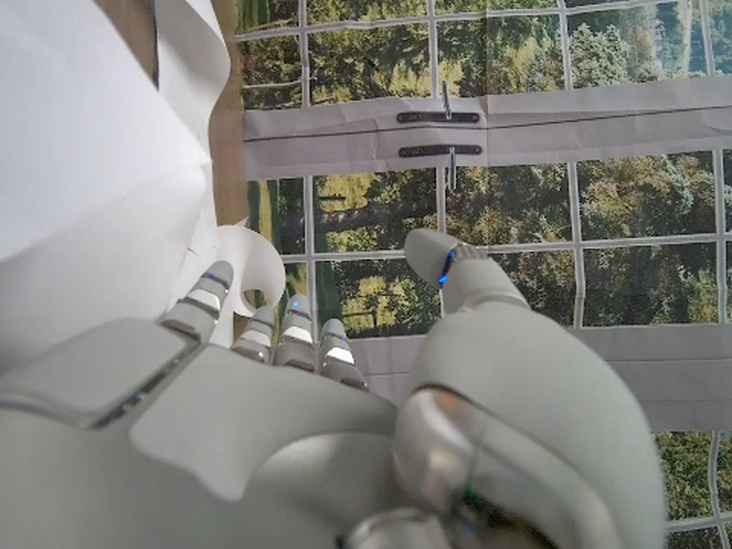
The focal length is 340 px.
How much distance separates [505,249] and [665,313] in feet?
0.81

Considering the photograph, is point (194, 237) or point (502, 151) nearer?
point (194, 237)

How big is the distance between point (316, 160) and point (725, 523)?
79.8cm

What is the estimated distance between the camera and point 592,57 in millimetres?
532

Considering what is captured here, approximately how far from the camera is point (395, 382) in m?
0.49

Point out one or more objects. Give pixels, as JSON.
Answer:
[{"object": "paper", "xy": [11, 153]}]

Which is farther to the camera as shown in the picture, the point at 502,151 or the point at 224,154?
the point at 502,151

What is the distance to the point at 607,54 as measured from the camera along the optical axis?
53.2 centimetres

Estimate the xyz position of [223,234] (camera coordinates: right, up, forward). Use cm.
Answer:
(-13.5, 3.5, 31.6)

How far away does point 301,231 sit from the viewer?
51.1 centimetres

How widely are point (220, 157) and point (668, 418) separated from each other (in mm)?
714

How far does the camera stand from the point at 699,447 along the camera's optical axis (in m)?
0.53

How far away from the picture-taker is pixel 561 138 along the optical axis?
526 millimetres

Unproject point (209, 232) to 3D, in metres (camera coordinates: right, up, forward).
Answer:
(-0.128, 0.031, 0.273)

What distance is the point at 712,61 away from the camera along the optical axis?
1.722 ft

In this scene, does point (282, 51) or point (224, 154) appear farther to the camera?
point (282, 51)

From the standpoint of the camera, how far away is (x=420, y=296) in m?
0.51

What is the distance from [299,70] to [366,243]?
0.27 m
